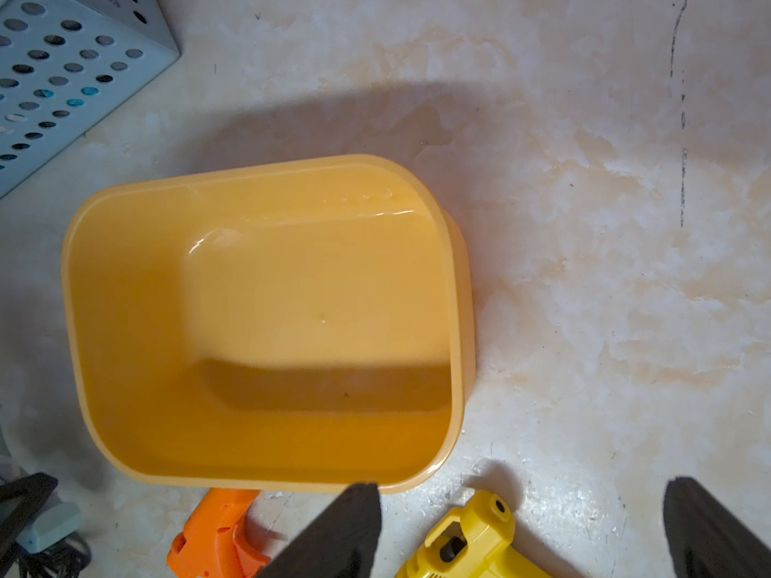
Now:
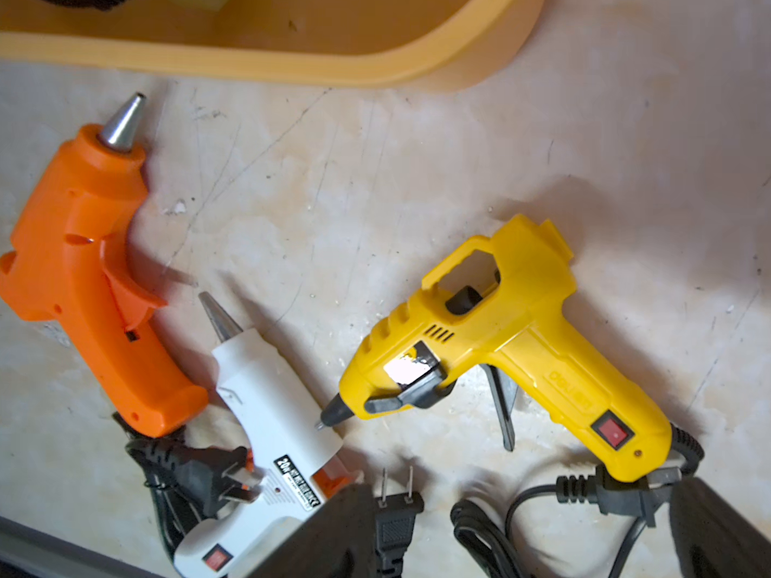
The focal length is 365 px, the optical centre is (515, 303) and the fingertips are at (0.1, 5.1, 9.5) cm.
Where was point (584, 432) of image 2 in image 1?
out of view
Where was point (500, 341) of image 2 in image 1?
out of view
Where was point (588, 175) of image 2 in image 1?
[514, 460]
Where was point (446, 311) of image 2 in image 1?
[440, 560]
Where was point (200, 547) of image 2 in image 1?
out of view
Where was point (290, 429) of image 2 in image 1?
out of view
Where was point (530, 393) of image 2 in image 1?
out of view
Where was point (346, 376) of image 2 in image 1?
out of view
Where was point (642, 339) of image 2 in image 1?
[566, 552]
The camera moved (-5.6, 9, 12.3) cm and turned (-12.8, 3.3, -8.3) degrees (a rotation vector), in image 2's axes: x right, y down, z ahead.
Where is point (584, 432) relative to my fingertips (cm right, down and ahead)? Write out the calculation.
Same point in image 1: out of view, so can't triangulate
Depth ~ 15.8 cm
Right of the camera ~ 3.0 cm
Down from the camera ~ 5.2 cm
From the fingertips = (right, down, depth) - fingertips = (3.0, 5.2, 15.8) - (0.1, 5.1, 9.5) = (2.9, 0.1, 6.3) cm
Between the fingers? no
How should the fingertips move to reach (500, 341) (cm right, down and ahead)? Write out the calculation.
Same point in image 1: out of view, so can't triangulate
Depth ~ 14.7 cm
Right of the camera = (x - centre x) * depth / focal length = (500 - 515) * 14.7 / 365 = -0.6 cm
Down from the camera = (y - centre y) * depth / focal length = (341 - 303) * 14.7 / 365 = 1.5 cm
From the fingertips = (right, down, depth) - fingertips = (-0.6, 1.5, 14.7) - (0.1, 5.1, 9.5) = (-0.7, -3.6, 5.2) cm
Between the fingers? no
